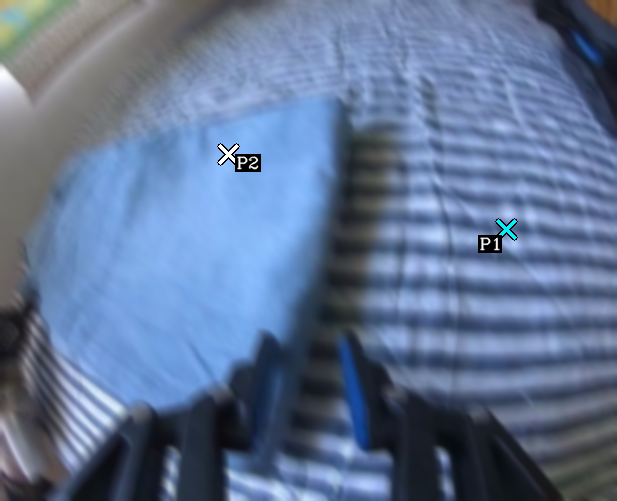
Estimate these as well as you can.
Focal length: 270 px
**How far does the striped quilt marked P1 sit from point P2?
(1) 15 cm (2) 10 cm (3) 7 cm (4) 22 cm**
(4) 22 cm

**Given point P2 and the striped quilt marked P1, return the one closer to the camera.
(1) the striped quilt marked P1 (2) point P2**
(1) the striped quilt marked P1

